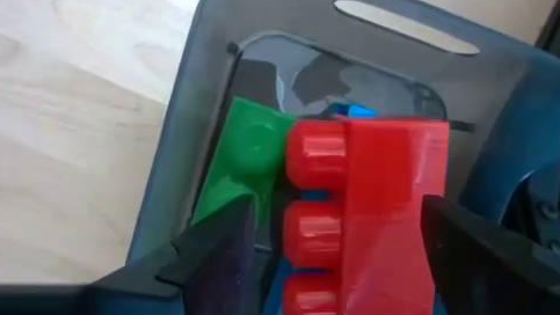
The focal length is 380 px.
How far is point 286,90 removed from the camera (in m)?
0.195

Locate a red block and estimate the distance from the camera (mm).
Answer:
[376,227], 150 mm

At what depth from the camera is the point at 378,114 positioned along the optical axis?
0.201 metres

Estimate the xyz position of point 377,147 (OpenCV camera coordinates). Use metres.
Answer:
(0.038, -0.004, 0.145)

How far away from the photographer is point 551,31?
0.191 metres

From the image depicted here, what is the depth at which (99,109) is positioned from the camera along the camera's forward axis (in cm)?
19.3

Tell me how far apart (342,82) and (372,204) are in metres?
0.076

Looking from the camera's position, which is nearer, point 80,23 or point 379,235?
point 379,235

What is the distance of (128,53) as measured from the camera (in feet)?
0.619

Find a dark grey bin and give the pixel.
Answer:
(208, 83)

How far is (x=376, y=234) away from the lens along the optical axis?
15.0 cm

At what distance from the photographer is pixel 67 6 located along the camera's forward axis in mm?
183

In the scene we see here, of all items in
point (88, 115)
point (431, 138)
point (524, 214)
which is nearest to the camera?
point (431, 138)

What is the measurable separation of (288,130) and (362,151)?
0.030m

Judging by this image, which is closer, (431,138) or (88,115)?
(431,138)

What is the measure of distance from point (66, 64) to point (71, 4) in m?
0.029

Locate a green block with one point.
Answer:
[240, 159]

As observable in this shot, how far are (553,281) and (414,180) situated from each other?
0.093 m

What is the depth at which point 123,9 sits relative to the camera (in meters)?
0.185

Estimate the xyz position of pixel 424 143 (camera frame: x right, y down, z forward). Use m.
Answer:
(0.058, -0.006, 0.147)
